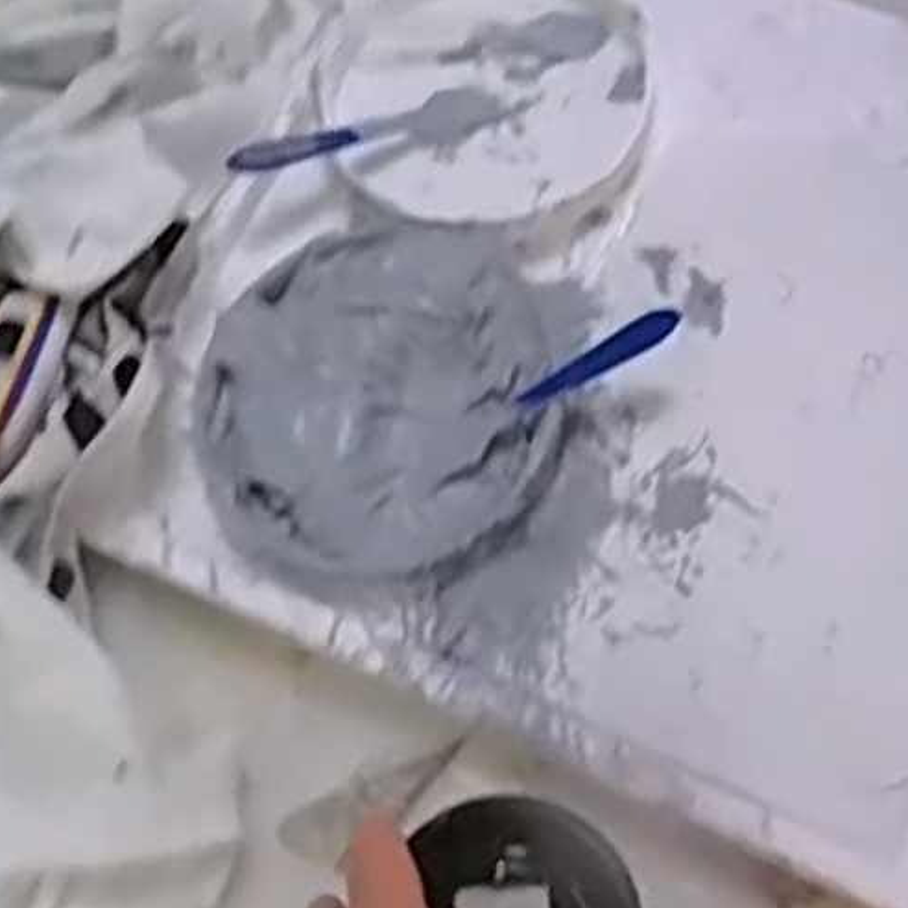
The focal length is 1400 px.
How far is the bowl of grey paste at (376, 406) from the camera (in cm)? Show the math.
Edge pixels: (190, 406), (564, 408)
Physical size ≈ 10.2 cm
Size in the image = √((564 − 190)² + (408 − 406)²) = 374 px
Depth = focal length × physical size ÷ size in the image = 1400 × 10.2 ÷ 374 = 38.2 cm
